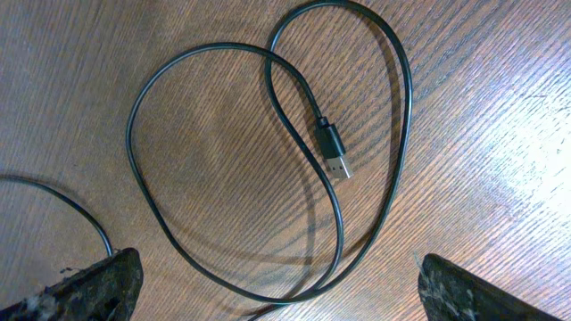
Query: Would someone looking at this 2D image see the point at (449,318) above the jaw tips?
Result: No
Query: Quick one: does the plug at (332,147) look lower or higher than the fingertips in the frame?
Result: Higher
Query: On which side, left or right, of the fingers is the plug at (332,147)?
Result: Right
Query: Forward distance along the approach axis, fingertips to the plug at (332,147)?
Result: ~7.3 centimetres
